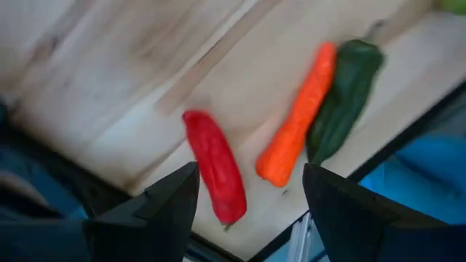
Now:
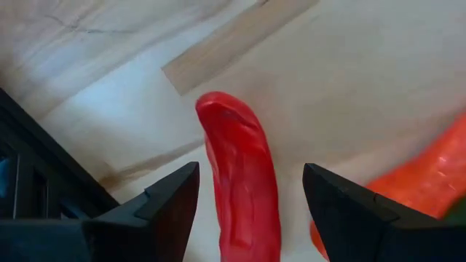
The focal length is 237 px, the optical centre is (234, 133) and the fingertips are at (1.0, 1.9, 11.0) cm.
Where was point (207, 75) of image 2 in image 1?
[179, 102]
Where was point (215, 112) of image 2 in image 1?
[193, 119]
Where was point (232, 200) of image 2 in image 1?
[211, 164]
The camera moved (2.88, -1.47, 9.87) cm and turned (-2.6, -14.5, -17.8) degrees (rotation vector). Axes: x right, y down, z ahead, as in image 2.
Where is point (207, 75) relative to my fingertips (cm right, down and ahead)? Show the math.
In image 1: (179, 102)
Lens distortion: small
Corrected for the turn = (179, 102) rotated by (2.6, 14.5, 17.8) degrees = (252, 86)
Parallax in x = 252 - 207 = 45 px
Pixels from centre = 252 - 234 = 18 px
Depth = (focal length · move right - pixels from centre · move ahead) / parallax = (237 · 2.88 - 18 · 9.87) / 45 = (682.56 - 177.66) / 45 = 504.9 / 45 = 11.2 cm
Right of the camera = (x - centre x) · depth / focal length = (207 - 234) · 11.2 / 237 = -1.3 cm
Down from the camera = (y - centre y) · depth / focal length = (75 - 133) · 11.2 / 237 = -2.7 cm
Offset = (right, down, depth) - fingertips = (-1.3, -2.7, 11.2) - (1.0, 1.9, 11.0) = (-2.3, -4.6, 0.2) cm
If I closed now, would that point be between the fingertips? no
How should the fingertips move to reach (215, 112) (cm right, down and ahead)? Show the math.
In image 1: (193, 119)
Lens distortion: small
Corrected for the turn = (193, 119) rotated by (2.6, 14.5, 17.8) degrees = (260, 106)
Parallax in x = 260 - 215 = 45 px
Pixels from centre = 260 - 234 = 26 px
Depth = (focal length · move right - pixels from centre · move ahead) / parallax = (237 · 2.88 - 26 · 9.87) / 45 = (682.56 - 256.62) / 45 = 425.94 / 45 = 9.5 cm
Right of the camera = (x - centre x) · depth / focal length = (215 - 234) · 9.5 / 237 = -0.8 cm
Down from the camera = (y - centre y) · depth / focal length = (112 - 133) · 9.5 / 237 = -0.8 cm
Offset = (right, down, depth) - fingertips = (-0.8, -0.8, 9.5) - (1.0, 1.9, 11.0) = (-1.8, -2.7, -1.5) cm
If I closed now, would that point be between the fingertips? no
